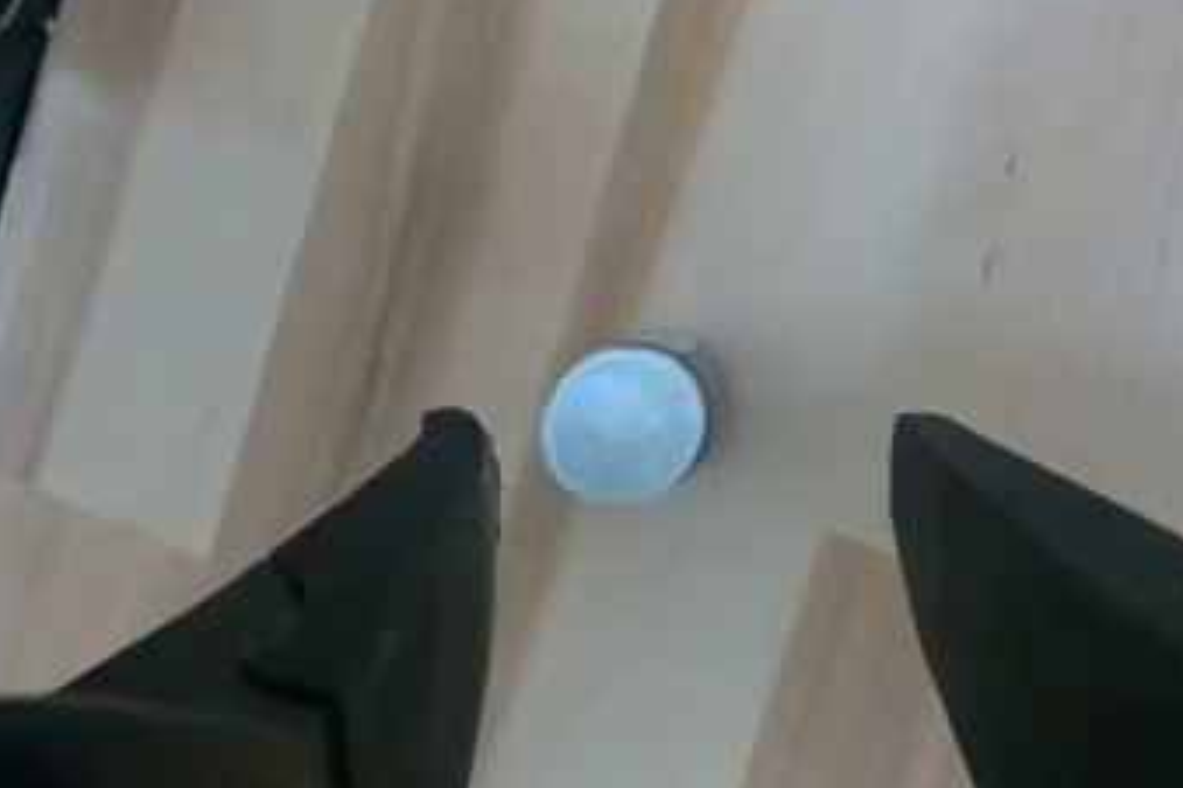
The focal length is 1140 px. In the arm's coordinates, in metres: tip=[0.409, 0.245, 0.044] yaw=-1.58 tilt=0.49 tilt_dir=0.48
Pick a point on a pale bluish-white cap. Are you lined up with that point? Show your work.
Pale bluish-white cap: at (628, 408)
Where the gripper would land: (755, 423)
Gap right in the picture ~ -0.010 m
Gap up in the picture ~ 0.004 m
Picture right, in the arm's axes = (cos(yaw), sin(yaw)) = (cos(-1.58), sin(-1.58)) = (-0.009, -1.000)
Picture up, in the arm's axes = (-sin(yaw), cos(yaw)) = (1.000, -0.009)
Move = gap right * picture right + gap up * picture up = -0.010 * (-0.009, -1.000) + 0.004 * (1.000, -0.009) = (0.004, 0.010) m
Target = tip + move = (0.409, 0.245) + (0.004, 0.010) = (0.413, 0.255) m
Distance to move = sqrt(0.004**2 + 0.010**2) = 0.011 m
Lined up (within 0.02 m)? 0.011 < 0.02, so yes
